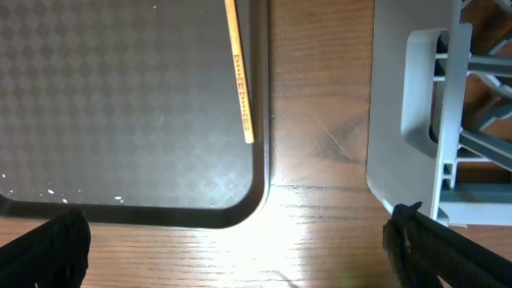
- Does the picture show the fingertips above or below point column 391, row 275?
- Above.
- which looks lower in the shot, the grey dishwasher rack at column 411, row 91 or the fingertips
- The fingertips.
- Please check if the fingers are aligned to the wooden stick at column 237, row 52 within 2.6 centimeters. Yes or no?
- Yes.
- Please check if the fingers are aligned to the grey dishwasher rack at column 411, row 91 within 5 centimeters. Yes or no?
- No.
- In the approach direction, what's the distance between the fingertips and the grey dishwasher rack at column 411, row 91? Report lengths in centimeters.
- Approx. 10.3 centimeters.
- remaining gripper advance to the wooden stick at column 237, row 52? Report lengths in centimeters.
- Approx. 17.9 centimeters.
